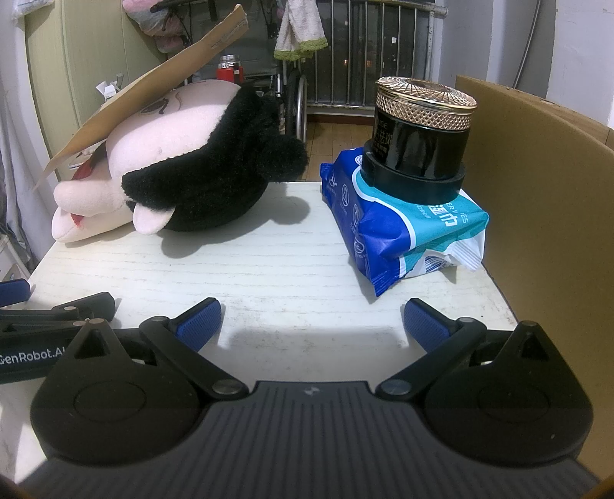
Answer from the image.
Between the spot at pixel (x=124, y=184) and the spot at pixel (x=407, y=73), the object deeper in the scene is the spot at pixel (x=407, y=73).
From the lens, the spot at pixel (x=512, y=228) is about 14 centimeters away.
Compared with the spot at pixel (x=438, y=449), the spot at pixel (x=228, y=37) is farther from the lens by 10 centimeters.
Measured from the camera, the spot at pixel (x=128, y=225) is 23 centimeters away.
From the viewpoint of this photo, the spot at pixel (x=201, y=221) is 18 centimeters away.
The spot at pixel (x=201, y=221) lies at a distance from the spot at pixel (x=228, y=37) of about 12 centimeters.
